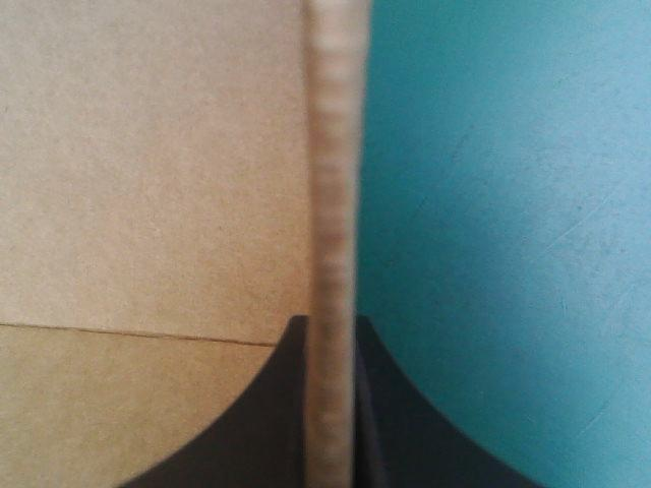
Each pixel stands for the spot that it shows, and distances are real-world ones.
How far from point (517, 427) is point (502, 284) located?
7.9cm

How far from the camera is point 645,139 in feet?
0.93

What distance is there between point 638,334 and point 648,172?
89mm

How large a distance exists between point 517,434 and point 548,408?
23mm

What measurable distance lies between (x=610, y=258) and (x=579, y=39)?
5.21 inches

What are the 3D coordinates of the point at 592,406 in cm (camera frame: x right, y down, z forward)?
(14.3, 9.9, 27.1)

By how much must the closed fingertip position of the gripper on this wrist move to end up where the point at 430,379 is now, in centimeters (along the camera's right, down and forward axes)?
(6.2, 6.3, 18.0)

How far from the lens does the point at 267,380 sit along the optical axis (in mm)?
88

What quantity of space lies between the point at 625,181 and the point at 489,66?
0.11m

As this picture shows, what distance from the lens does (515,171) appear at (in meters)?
0.30

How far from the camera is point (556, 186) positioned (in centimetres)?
29.4

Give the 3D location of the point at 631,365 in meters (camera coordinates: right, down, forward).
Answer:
(0.162, 0.077, 0.267)

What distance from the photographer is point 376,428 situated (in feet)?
0.25

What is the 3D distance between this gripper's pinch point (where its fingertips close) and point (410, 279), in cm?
20.2

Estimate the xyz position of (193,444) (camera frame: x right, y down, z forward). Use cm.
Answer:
(-1.8, 3.1, 7.0)

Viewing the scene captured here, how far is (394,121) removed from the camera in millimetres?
341

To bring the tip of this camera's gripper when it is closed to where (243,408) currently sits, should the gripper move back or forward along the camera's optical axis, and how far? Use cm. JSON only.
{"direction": "back", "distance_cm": 4.3}

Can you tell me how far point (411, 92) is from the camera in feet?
1.12

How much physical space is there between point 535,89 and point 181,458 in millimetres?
305

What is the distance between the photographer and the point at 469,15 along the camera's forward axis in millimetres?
335

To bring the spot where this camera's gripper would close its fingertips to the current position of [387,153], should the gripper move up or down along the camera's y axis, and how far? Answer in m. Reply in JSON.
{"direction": "up", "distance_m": 0.078}

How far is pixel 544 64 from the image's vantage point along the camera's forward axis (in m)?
0.31
